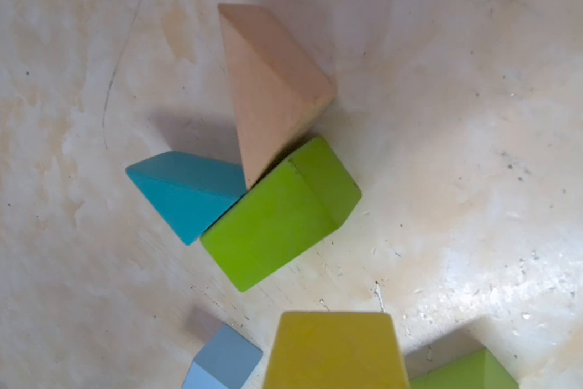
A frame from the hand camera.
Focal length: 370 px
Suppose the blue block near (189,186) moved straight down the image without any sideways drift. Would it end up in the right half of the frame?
no

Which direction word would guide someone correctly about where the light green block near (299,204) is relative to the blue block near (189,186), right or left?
right

